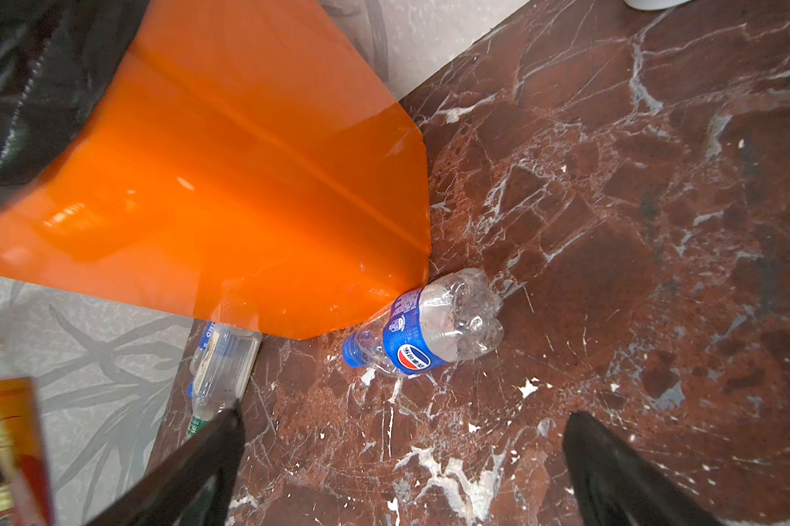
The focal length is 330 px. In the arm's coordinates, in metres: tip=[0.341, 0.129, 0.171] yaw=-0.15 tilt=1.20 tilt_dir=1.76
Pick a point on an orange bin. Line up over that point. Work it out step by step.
Orange bin: at (232, 199)
Going straight down, the gripper lands at: (572, 452)
Error right in the picture: about -0.094 m
Error up in the picture: about 0.113 m
Picture right, in the arm's axes = (cos(yaw), sin(yaw)) = (cos(-0.15), sin(-0.15)) = (0.989, -0.149)
Picture up, in the arm's axes = (-sin(yaw), cos(yaw)) = (0.149, 0.989)
Move = error right * picture right + error up * picture up = -0.094 * (0.989, -0.149) + 0.113 * (0.149, 0.989) = (-0.076, 0.126) m
Target = tip + move = (0.341, 0.129) + (-0.076, 0.126) = (0.265, 0.255) m
Length of the move = sqrt((-0.076)^2 + 0.126^2) = 0.147 m
Lined up before moving (within 0.02 m)? 0.147 >= 0.02, so no
